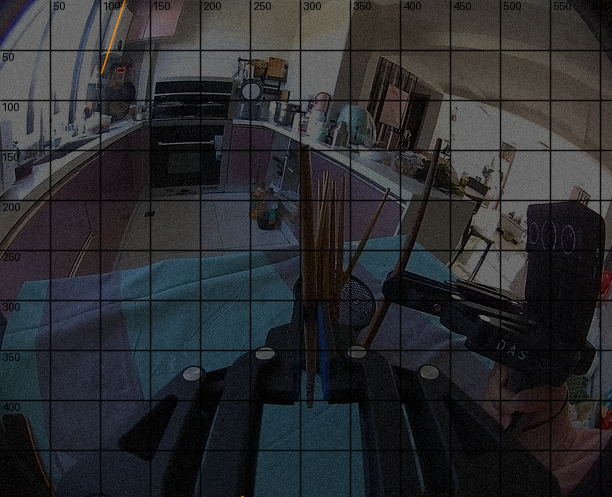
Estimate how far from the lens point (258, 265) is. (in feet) around 1.2 feet
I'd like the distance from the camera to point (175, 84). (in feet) around 6.0 feet
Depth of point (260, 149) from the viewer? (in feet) around 7.6 feet
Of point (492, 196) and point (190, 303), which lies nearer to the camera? point (190, 303)
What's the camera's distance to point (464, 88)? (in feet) around 9.5 feet
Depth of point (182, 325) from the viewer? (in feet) around 0.8 feet
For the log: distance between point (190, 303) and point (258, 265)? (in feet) around 0.4 feet
